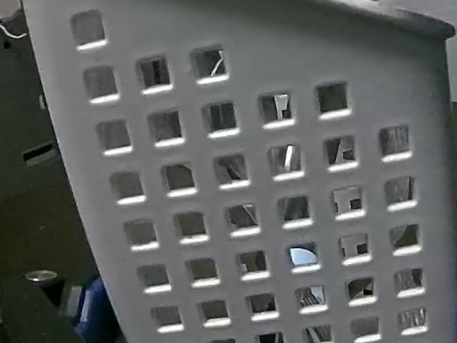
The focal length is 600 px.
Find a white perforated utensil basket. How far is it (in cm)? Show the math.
Position in the image: (254, 132)
Endpoints: (66, 169), (450, 157)
Apparent span = √((450 - 66)² + (169 - 157)²) = 384 px
True span ≈ 6.8 cm
Distance from the camera = focal length · true span / apparent span = 600 · 6.8 / 384 = 10.6 cm
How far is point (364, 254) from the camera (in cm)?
10.7
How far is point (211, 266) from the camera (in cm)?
10.7
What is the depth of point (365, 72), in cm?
9.9
